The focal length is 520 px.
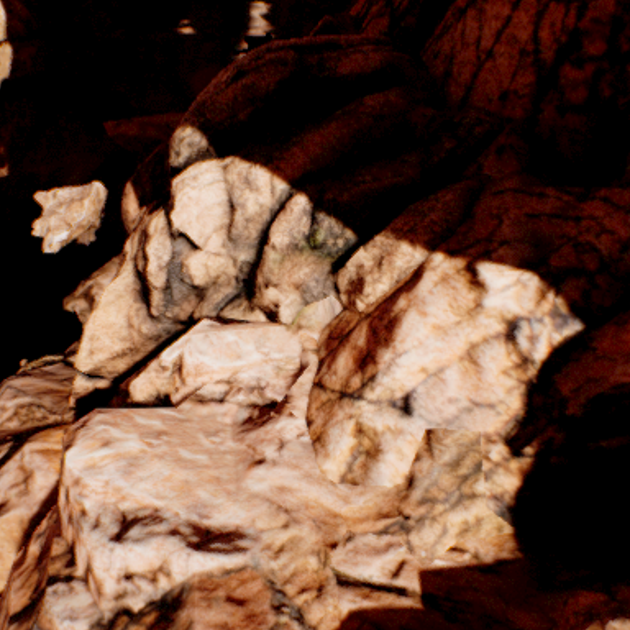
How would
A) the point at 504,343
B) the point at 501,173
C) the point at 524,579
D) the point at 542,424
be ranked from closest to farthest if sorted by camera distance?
the point at 524,579
the point at 542,424
the point at 504,343
the point at 501,173

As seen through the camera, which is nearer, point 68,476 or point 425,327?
point 68,476

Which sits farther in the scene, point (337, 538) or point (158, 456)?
point (158, 456)

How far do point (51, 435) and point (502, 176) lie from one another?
7533mm

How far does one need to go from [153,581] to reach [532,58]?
7.38 m

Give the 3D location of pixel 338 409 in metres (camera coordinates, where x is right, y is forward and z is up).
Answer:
(0.26, 5.73, -1.06)

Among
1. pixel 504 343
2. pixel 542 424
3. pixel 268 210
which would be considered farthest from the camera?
pixel 268 210

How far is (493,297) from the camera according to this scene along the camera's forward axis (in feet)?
18.8

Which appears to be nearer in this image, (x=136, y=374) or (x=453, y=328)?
(x=453, y=328)

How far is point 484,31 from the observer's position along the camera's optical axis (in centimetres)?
768

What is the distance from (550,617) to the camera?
3.81m

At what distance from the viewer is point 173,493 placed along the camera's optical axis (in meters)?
4.71

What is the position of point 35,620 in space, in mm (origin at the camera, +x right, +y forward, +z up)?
(-2334, 4128, -2553)

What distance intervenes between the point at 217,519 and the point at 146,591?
32.4 inches

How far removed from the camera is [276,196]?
24.3 feet

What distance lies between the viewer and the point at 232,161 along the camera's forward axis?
7.47 meters

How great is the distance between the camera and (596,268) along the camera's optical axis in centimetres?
558

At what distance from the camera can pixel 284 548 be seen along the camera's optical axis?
442cm

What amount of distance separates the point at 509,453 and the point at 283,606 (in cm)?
263

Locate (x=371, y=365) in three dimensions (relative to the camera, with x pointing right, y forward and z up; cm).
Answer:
(63, 585, -58)

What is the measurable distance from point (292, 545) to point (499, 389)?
2.63 m

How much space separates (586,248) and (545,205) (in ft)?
2.69

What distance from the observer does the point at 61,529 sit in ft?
15.9
